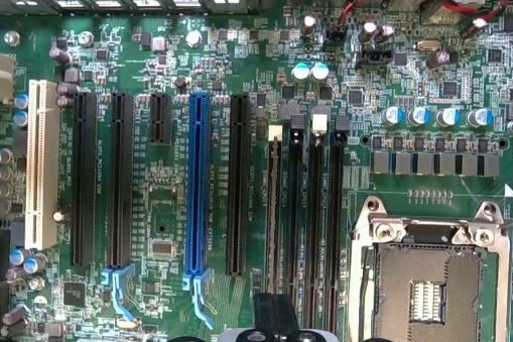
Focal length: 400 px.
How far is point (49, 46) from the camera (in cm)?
21.4
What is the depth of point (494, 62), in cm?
19.4
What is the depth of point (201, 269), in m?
0.197
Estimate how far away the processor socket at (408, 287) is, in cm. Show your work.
Real span ≈ 7.8 cm
Edge pixels: (348, 285), (507, 292)
Span in pixels = √((507 − 348)² + (292 − 285)²) = 159 px
Distance = focal length × real span / span in pixels = 400 × 7.8 / 159 = 19.6 cm
